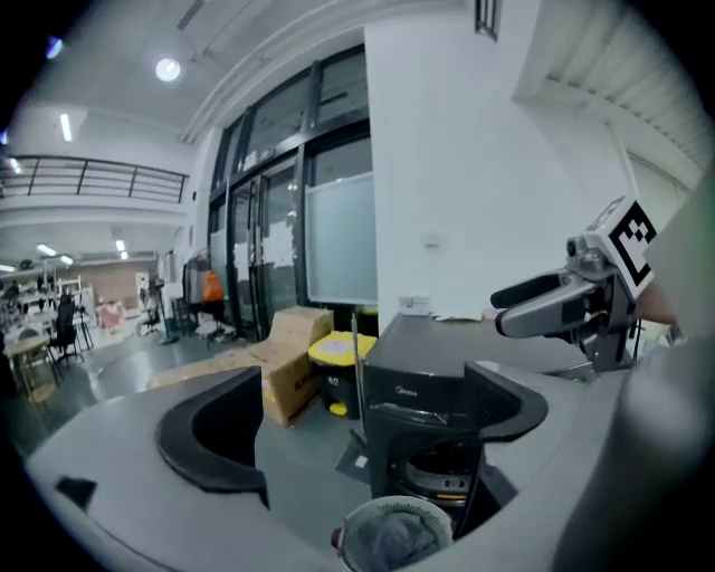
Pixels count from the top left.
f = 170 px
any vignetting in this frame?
Yes, the corners go black around the wide fisheye view.

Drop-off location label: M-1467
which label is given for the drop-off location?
The drop-off location label is M-1467.

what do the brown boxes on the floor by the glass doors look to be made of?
They look like cardboard.

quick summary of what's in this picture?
A fisheye view of a large white indoor workspace with a dark Midea front-loading machine, a basket with cloth in it, a yellow-lidded bin, cardboard boxes by tall glass doors, and a gripper with a black-and-white marker on the right.

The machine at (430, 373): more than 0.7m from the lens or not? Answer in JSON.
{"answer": false}

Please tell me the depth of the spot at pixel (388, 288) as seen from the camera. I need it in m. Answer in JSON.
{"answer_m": 1.147}

